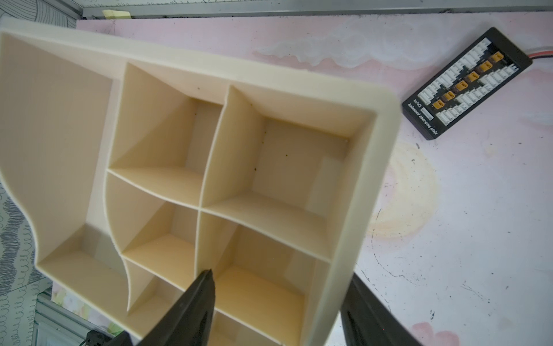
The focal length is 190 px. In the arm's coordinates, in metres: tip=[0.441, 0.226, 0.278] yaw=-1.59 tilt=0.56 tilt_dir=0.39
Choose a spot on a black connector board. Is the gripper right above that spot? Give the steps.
Black connector board: at (488, 64)
Where the gripper would land: (310, 207)
Error right in the picture ≈ 0.241 m
Error up in the picture ≈ 0.193 m
Picture right, in the arm's axes = (cos(yaw), sin(yaw)) = (cos(-1.59), sin(-1.59)) = (-0.019, -1.000)
Picture up, in the arm's axes = (-sin(yaw), cos(yaw)) = (1.000, -0.019)
Move = error right × picture right + error up × picture up = 0.241 × (-0.019, -1.000) + 0.193 × (1.000, -0.019) = (0.188, -0.245) m
Target = tip + move = (0.441, 0.226) + (0.188, -0.245) = (0.629, -0.019) m
Distance to move = √(0.188² + (-0.245)²) = 0.309 m
Lined up (within 0.02 m)? 0.309 ≥ 0.02, so no
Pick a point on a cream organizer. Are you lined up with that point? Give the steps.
Cream organizer: at (221, 182)
Where the gripper would land: (310, 207)
Error right in the picture ≈ -0.024 m
Error up in the picture ≈ 0.045 m
Picture right, in the arm's axes = (cos(yaw), sin(yaw)) = (cos(-1.59), sin(-1.59)) = (-0.019, -1.000)
Picture up, in the arm's axes = (-sin(yaw), cos(yaw)) = (1.000, -0.019)
Move = error right × picture right + error up × picture up = -0.024 × (-0.019, -1.000) + 0.045 × (1.000, -0.019) = (0.045, 0.023) m
Target = tip + move = (0.441, 0.226) + (0.045, 0.023) = (0.486, 0.249) m
Distance to move = √(0.045² + 0.023²) = 0.051 m
Lined up (within 0.02 m)? 0.051 ≥ 0.02, so no
